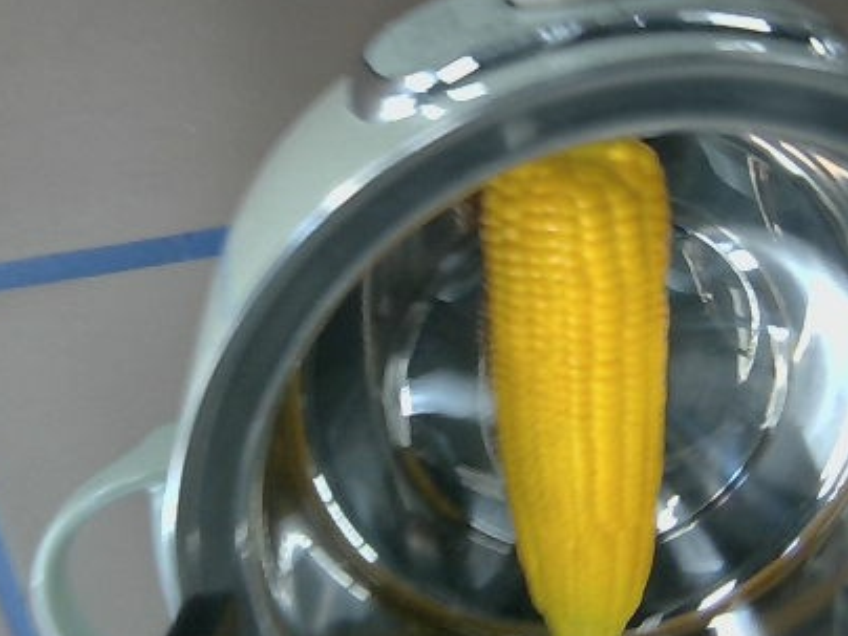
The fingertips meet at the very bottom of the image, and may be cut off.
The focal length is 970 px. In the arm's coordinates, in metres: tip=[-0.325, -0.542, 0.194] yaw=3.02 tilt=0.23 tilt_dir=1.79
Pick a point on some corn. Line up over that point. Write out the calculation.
Corn: pixel (576, 225)
Where the gripper would land: (457, 304)
Gap right in the picture ≈ 0.026 m
Gap up in the picture ≈ 0.038 m
Picture right, in the arm's axes = (cos(yaw), sin(yaw)) = (cos(3.02), sin(3.02)) = (-0.993, 0.121)
Picture up, in the arm's axes = (-sin(yaw), cos(yaw)) = (-0.121, -0.993)
Move = gap right × picture right + gap up × picture up = 0.026 × (-0.993, 0.121) + 0.038 × (-0.121, -0.993) = (-0.030, -0.035) m
Goal = tip + move = (-0.325, -0.542) + (-0.030, -0.035) = (-0.355, -0.577) m
Distance to move = √((-0.030)² + (-0.035)²) = 0.046 m
Lined up already (within 0.02 m)? 0.046 ≥ 0.02, so no
